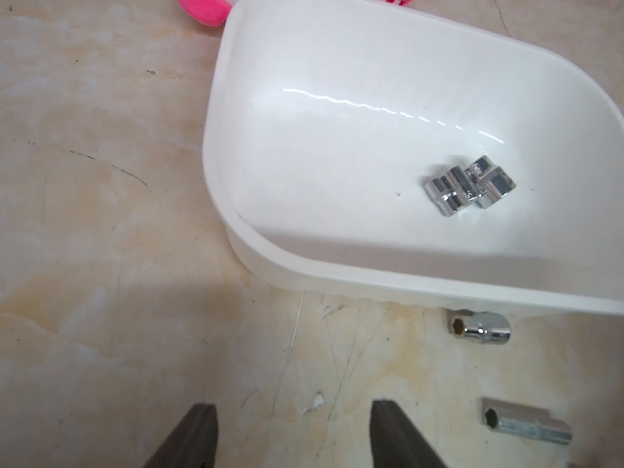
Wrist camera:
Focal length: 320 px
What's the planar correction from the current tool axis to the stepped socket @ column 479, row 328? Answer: To line the gripper up with the stepped socket @ column 479, row 328 in its own frame, it should move 4.2 in to the right and 1.5 in down.
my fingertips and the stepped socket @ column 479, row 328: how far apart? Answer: The stepped socket @ column 479, row 328 is 5.5 in away.
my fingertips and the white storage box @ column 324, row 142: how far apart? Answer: The white storage box @ column 324, row 142 is 6.8 in away.
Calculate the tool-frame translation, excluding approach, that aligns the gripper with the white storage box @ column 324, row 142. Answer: Move the gripper 0.9 in to the right and 1.6 in up.
